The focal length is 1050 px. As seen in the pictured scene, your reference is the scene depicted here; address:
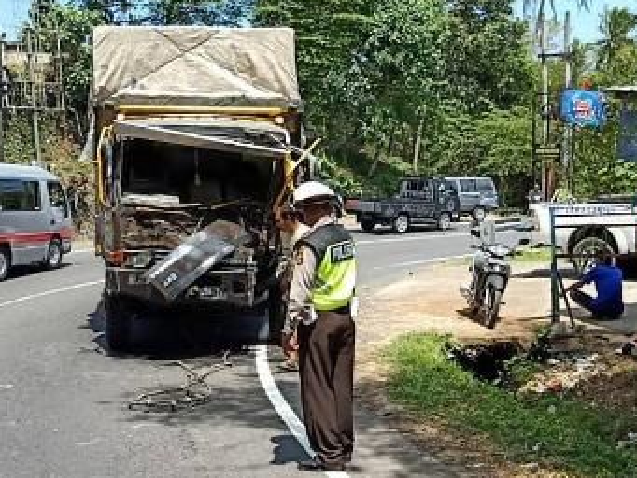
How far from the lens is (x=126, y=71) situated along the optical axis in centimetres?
1323

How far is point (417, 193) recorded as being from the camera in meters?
37.3

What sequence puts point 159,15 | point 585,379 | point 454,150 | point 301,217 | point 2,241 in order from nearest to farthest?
point 301,217 < point 585,379 < point 2,241 < point 159,15 < point 454,150

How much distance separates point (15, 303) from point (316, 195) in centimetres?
1069

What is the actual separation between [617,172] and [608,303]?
42.8 ft

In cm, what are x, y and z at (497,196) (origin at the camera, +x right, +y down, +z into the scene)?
(762, -179, 4512)

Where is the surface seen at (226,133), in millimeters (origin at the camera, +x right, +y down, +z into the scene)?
(-1026, -1182, 11719)

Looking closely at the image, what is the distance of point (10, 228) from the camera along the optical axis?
2047cm

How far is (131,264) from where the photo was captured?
11052 mm

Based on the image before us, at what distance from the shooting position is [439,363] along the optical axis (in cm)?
1119

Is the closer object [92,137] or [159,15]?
[92,137]

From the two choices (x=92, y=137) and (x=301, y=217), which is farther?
(x=92, y=137)

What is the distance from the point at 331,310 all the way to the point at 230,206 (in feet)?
18.1

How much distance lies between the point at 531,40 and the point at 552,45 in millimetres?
2030

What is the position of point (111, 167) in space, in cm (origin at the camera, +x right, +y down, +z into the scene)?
(-228, -79, 1147)

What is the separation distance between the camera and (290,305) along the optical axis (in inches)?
256

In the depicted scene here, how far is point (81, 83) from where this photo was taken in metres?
38.2

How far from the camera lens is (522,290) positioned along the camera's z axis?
18.2 metres

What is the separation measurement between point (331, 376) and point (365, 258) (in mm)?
19491

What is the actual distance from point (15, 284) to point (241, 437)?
1293 centimetres

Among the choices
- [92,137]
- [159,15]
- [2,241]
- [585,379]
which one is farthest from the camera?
[159,15]

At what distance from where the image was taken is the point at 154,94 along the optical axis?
40.7 ft

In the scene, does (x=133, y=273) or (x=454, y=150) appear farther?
(x=454, y=150)
